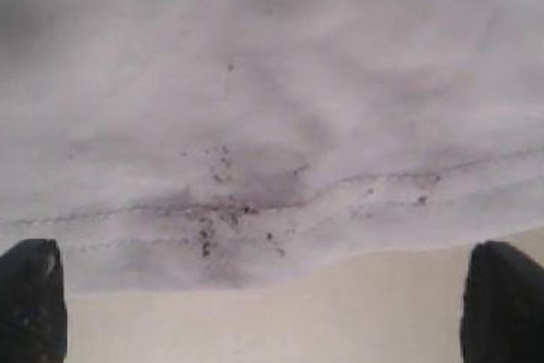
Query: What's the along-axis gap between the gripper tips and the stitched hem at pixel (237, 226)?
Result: approx. 56 millimeters
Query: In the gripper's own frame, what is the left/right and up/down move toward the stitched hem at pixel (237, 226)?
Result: 8 millimeters to the left / 20 millimeters down
